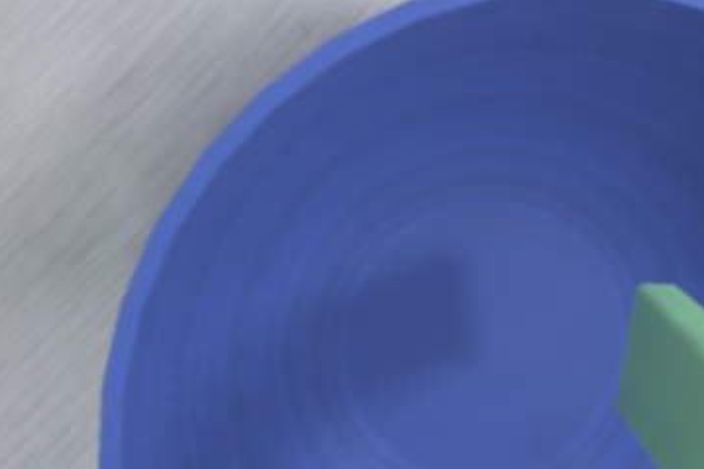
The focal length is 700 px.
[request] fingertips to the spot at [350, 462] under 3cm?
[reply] no
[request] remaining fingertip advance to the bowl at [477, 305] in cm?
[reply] Around 2.8cm to go.
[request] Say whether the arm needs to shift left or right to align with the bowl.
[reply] Should be right.
